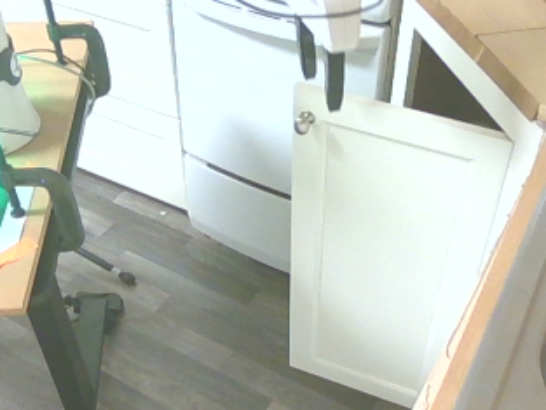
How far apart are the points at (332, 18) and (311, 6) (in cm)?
6.8
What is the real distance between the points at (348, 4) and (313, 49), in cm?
17.3
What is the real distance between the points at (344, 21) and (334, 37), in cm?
2.1
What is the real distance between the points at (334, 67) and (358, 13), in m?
0.09
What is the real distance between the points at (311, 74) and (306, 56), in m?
0.03
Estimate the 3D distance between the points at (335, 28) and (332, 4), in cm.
2.8
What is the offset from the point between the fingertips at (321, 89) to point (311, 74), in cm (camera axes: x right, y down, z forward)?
-1.4, -2.4, 3.0
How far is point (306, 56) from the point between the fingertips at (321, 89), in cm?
5.2
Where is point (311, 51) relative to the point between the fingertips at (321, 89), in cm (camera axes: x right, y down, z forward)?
-1.4, -5.3, 1.3
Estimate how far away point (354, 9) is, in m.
0.76
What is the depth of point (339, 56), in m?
0.83
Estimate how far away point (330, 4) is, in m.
0.75
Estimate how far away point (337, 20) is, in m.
0.76
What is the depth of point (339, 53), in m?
0.82
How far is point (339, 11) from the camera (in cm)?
75.4
